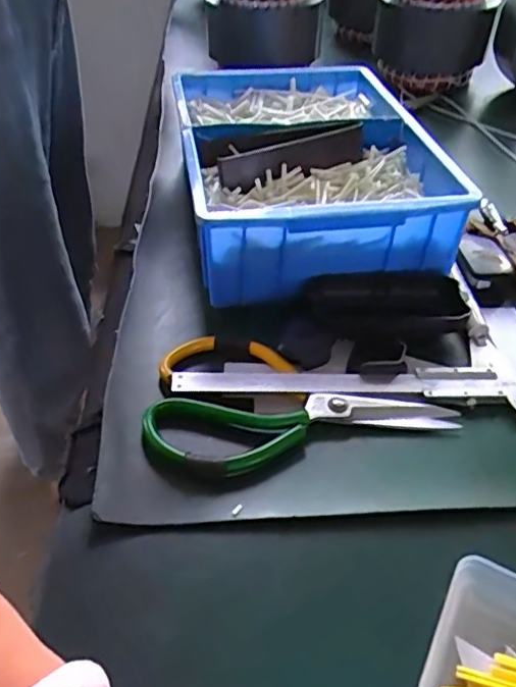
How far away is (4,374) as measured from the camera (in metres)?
0.894

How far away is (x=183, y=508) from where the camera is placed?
13.02 inches

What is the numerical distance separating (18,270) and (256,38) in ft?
1.435

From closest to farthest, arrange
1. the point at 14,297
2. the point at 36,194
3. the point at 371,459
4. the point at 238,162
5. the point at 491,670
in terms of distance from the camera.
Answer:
the point at 491,670
the point at 371,459
the point at 238,162
the point at 36,194
the point at 14,297

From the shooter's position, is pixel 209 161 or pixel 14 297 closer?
pixel 209 161

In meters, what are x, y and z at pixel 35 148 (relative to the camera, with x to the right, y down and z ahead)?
(-0.255, -0.223, 0.681)

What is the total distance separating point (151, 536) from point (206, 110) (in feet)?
1.411

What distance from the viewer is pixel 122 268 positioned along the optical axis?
50.4 centimetres

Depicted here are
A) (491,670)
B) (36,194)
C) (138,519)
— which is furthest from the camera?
(36,194)

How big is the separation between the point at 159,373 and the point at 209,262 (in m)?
0.088

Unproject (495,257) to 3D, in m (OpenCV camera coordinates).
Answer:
(0.195, -0.071, 0.495)

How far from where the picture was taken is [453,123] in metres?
0.787

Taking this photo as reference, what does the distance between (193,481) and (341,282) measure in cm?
19.9

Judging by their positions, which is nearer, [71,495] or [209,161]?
[71,495]

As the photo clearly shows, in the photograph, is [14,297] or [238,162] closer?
[238,162]

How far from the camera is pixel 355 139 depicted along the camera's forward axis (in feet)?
1.697

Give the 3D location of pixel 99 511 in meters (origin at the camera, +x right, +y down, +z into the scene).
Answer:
(-0.085, 0.090, 0.321)

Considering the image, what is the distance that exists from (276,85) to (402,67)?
0.939ft

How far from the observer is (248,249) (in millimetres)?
426

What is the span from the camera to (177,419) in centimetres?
37.3

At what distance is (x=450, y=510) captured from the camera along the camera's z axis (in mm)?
337

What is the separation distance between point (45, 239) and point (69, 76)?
21.8cm

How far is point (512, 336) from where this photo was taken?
44.6cm
